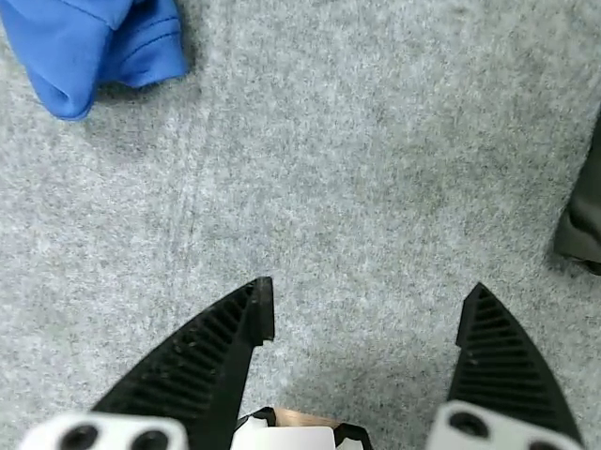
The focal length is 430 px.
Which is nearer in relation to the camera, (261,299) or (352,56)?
(261,299)

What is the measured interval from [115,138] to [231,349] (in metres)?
0.172

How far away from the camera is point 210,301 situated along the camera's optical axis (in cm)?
24.9

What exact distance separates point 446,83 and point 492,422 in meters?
0.194

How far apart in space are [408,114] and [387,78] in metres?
0.022

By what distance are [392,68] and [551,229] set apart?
12.6 centimetres

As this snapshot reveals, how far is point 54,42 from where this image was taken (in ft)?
0.638

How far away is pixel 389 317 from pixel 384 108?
11.6 cm

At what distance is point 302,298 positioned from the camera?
0.244 metres

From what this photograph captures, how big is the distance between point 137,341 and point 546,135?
25.6 centimetres

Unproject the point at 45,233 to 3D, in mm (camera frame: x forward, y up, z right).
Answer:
(242, -7, -137)

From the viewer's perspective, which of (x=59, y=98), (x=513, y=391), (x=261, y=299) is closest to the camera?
(x=513, y=391)

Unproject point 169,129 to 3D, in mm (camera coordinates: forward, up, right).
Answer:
(232, 49, -64)

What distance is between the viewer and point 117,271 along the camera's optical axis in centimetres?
24.4

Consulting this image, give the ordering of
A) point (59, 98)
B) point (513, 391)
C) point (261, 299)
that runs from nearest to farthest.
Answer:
1. point (513, 391)
2. point (261, 299)
3. point (59, 98)

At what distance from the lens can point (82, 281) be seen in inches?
9.66

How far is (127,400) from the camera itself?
8.3 centimetres

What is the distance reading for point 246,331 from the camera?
0.114 meters

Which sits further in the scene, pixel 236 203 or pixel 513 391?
pixel 236 203

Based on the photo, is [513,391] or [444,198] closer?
[513,391]

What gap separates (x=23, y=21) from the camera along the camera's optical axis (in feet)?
0.624

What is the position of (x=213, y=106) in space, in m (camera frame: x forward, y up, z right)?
(0.230, 0.061, -0.040)

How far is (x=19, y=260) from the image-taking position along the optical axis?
24.5 cm
